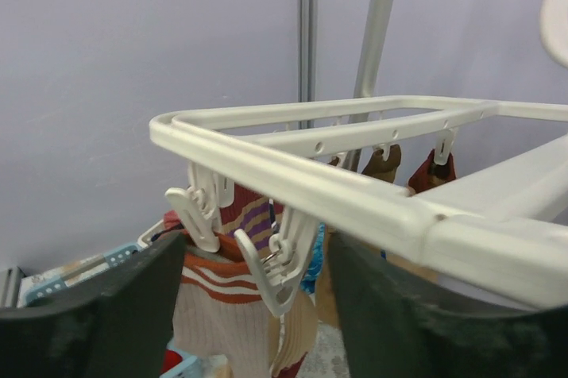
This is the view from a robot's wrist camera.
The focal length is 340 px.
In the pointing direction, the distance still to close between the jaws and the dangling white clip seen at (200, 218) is three centimetres.
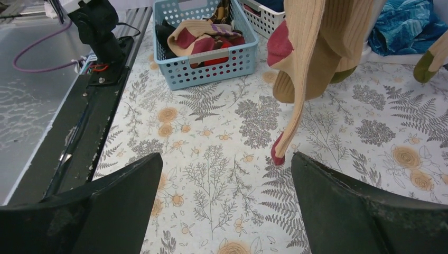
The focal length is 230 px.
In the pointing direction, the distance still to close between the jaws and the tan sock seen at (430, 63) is twenty-four centimetres.
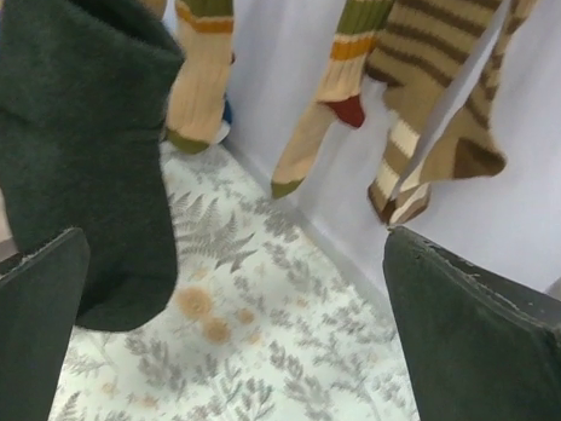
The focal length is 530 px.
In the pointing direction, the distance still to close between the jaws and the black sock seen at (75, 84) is eight centimetres.
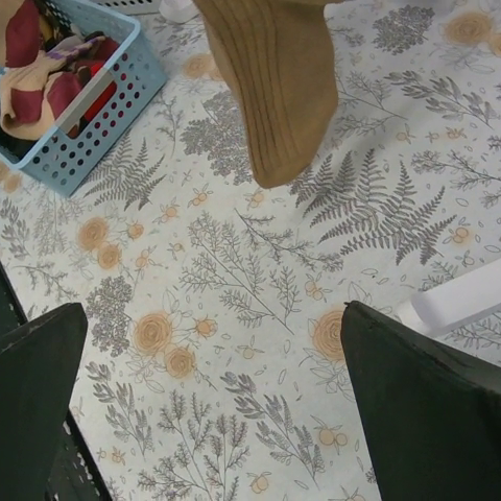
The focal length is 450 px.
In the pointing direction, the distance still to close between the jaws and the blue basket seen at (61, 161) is thirty-two centimetres.
